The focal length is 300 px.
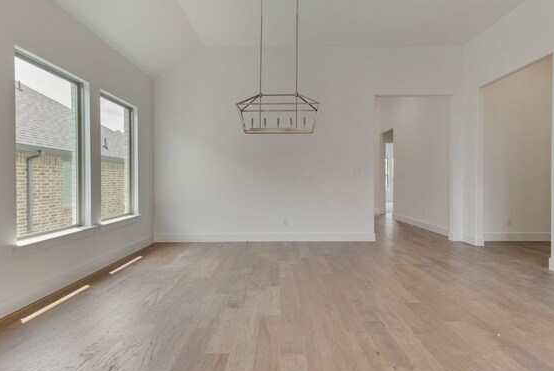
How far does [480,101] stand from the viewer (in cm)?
450

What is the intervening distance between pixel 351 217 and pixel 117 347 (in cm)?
381

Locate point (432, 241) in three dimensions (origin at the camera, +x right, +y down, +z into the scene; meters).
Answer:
(2.54, 0.91, 4.88)

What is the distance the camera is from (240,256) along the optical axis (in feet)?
13.2

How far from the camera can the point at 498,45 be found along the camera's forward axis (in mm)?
4055

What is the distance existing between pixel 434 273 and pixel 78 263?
145 inches

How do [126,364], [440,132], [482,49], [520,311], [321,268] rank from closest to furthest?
[126,364], [520,311], [321,268], [482,49], [440,132]

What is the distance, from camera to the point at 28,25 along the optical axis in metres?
2.47

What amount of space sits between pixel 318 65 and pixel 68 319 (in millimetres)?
4535

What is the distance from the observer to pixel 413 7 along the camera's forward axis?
12.2ft

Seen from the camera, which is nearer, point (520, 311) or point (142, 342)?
point (142, 342)

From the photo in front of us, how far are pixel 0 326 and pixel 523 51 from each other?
577 centimetres

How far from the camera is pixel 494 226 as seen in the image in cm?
488

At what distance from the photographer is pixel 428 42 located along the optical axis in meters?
4.70

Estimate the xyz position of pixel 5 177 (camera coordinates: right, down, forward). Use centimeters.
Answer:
(-200, -6, 229)

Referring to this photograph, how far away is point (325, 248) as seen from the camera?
4458 millimetres

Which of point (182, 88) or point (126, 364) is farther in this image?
point (182, 88)

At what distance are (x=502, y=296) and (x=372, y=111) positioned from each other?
322cm

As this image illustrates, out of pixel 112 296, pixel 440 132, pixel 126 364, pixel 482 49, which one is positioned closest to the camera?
pixel 126 364

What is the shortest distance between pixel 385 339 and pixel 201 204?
368 cm

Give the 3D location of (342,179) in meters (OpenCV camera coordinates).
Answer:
(1.08, -0.10, 4.93)

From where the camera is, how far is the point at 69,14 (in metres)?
2.91

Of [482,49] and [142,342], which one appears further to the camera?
[482,49]
